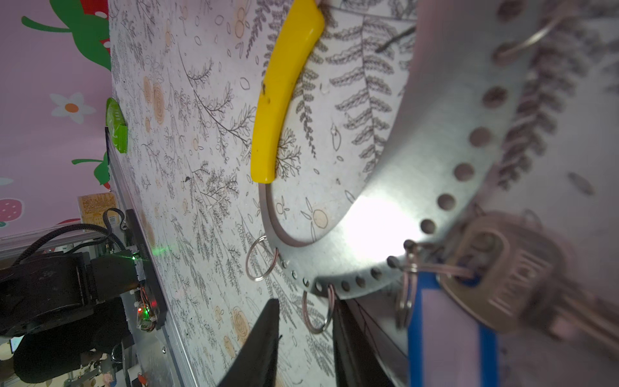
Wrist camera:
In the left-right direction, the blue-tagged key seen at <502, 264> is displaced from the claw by 5.3 centimeters right.
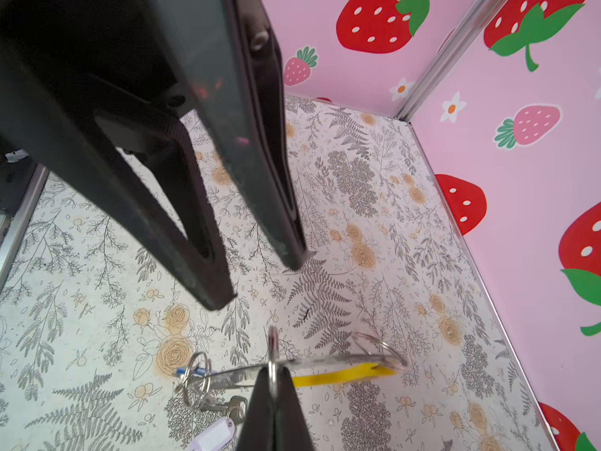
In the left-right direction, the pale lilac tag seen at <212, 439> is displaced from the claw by 6.1 centimeters left.
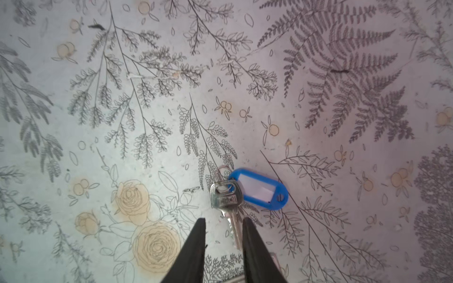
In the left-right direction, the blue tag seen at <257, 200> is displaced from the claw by 2.7 centimeters right.
